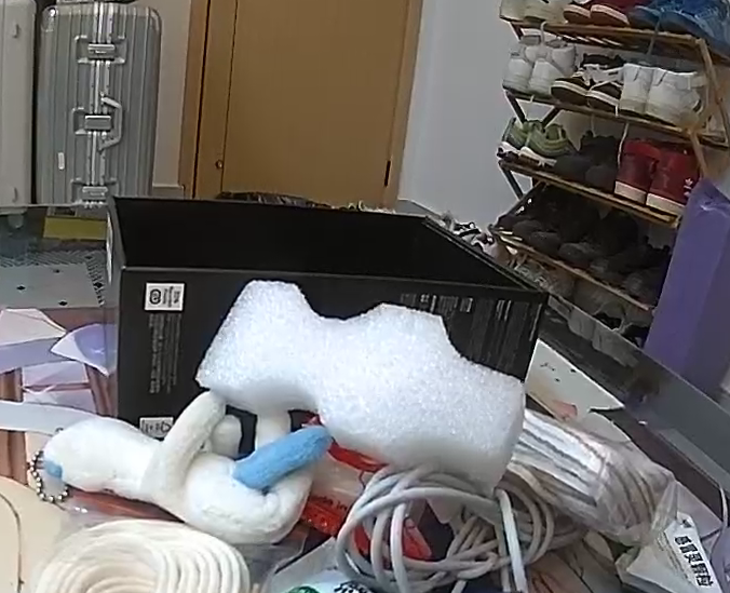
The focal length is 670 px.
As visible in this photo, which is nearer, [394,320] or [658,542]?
[394,320]

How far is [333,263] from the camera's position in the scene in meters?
0.336

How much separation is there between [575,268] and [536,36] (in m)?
0.619

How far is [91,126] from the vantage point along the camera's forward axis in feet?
5.255

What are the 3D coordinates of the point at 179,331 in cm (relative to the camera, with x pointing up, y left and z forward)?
(-1.1, 5.9, 20.6)

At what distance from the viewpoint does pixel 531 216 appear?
1777 millimetres

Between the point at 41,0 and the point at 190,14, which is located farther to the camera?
the point at 190,14

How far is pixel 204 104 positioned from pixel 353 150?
0.586 m

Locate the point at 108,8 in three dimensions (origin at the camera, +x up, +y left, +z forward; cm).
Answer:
(78.2, 61.6, 153.3)

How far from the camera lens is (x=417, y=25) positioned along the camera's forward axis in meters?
2.372

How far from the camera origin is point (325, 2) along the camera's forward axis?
2196mm

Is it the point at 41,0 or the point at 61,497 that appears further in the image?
the point at 41,0

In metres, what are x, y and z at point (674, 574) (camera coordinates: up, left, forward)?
(-0.097, -0.125, 0.219)

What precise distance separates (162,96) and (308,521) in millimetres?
2120

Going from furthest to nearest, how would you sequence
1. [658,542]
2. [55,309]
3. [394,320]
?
[55,309], [658,542], [394,320]

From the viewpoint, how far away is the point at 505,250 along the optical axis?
73.60 inches

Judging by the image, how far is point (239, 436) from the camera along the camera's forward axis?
189 mm

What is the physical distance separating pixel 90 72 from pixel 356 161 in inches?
44.61

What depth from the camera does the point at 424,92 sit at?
2.402 m

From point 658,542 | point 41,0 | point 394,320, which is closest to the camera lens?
point 394,320

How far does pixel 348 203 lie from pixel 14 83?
4.375 ft

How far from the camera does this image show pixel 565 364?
0.409 metres
